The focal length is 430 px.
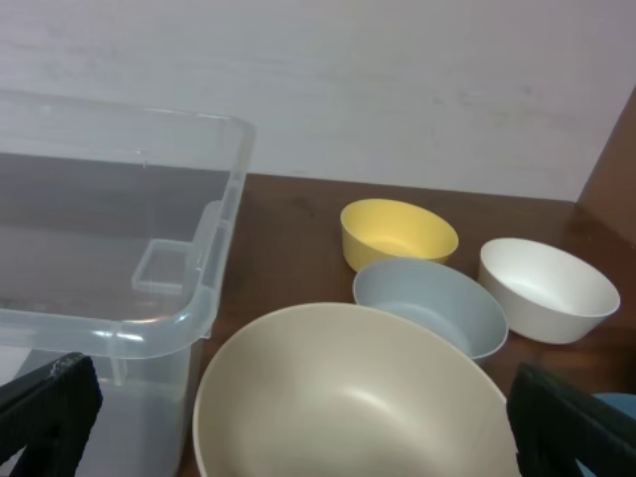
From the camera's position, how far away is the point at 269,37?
19.04 inches

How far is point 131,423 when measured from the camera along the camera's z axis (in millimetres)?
184

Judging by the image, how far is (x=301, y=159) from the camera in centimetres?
57.8

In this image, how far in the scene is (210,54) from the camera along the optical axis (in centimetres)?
48.2

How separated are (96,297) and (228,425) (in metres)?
0.17

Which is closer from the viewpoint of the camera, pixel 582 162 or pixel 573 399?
pixel 573 399

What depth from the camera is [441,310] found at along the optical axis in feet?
1.29

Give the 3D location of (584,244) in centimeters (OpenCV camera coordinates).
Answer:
(33.1, 0.7, 54.8)

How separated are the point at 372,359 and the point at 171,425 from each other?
14.0 centimetres

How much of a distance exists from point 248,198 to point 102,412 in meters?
0.39

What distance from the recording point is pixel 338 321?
0.942 feet

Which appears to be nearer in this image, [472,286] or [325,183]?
[472,286]

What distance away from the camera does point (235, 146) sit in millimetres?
329

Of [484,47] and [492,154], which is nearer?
[484,47]

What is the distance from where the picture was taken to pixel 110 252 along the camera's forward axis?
1.223ft

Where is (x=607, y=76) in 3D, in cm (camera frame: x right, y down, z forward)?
(37.7, -21.2, 57.4)

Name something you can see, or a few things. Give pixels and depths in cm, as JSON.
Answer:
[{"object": "beige bowl", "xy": [355, 396], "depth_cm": 29.5}]

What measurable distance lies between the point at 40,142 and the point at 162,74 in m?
0.19
